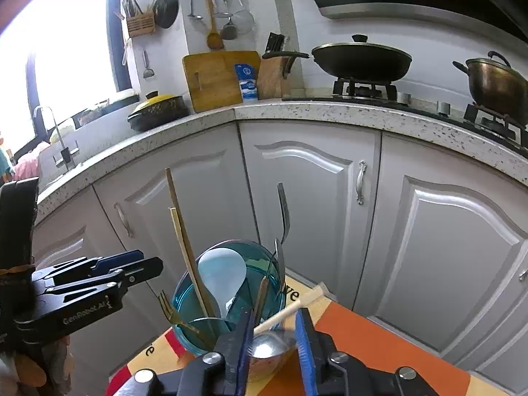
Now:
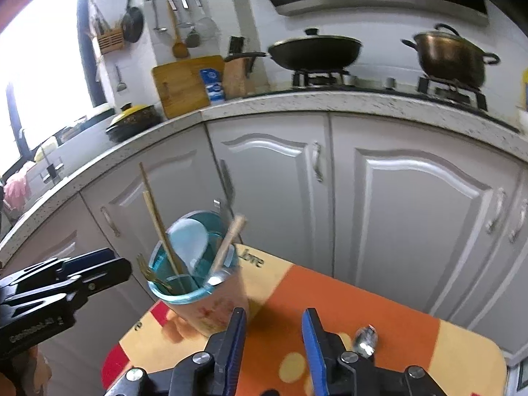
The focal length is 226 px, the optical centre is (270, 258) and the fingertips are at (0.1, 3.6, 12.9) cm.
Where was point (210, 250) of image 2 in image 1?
[246, 286]
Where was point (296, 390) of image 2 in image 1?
out of view
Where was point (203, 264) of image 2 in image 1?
[238, 303]
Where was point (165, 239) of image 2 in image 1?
[193, 267]
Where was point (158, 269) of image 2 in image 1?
[183, 305]
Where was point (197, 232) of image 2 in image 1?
[234, 265]
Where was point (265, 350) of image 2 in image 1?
out of view
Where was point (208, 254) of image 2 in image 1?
[244, 290]
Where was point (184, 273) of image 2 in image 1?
[215, 316]
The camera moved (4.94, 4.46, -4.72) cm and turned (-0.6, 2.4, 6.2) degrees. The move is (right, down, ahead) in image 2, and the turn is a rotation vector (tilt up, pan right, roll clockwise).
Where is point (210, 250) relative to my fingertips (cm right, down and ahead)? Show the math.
Same point in image 1: (246, 286)
Lens distortion: small
Corrected for the turn = (246, 286) rotated by (0.6, -2.4, -6.2) degrees = (239, 287)
Disparity in y = 287 − 250 = 37 px
Pixels from centre = 287 − 258 = 29 px
Depth = (focal length × move down − pixels from centre × move ahead) ÷ disparity = (226 × 4.46 − 29 × (-4.72)) ÷ 37 = (1007.96 − (-136.88)) ÷ 37 = 1144.84 ÷ 37 = 30.9 cm
Right of the camera ≈ -8.4 cm
Down from the camera ≈ -1.1 cm
Offset = (right, down, depth) − fingertips = (-8.4, -1.1, 30.9) − (0.1, 3.6, 12.9) = (-8.5, -4.7, 18.0) cm
If I closed now, would that point be between the fingertips? no
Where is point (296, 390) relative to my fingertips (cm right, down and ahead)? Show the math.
Same point in image 1: out of view, so can't triangulate
Depth ≈ 23.9 cm
Right of the camera ≈ 3.1 cm
Down from the camera ≈ 16.1 cm
Offset = (right, down, depth) − fingertips = (3.1, 16.1, 23.9) − (0.1, 3.6, 12.9) = (3.0, 12.5, 11.0) cm
If I closed now, would that point be between the fingertips? no
